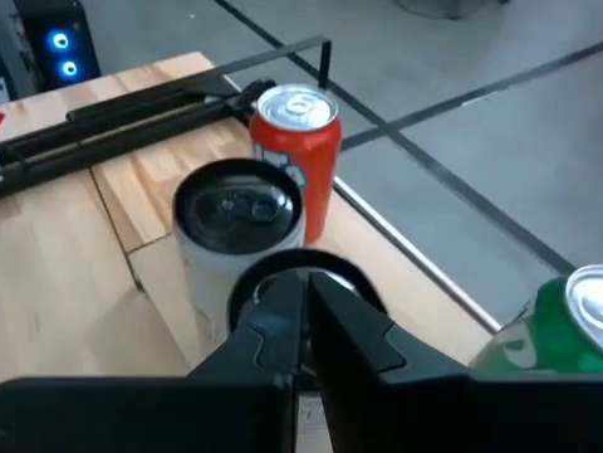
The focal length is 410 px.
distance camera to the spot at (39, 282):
36 centimeters
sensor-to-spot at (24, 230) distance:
40 centimeters
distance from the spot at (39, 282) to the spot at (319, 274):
36 centimeters
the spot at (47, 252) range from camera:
38 centimeters
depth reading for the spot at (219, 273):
16 centimeters
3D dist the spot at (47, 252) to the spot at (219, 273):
31 centimeters
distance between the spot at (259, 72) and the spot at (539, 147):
147 centimeters
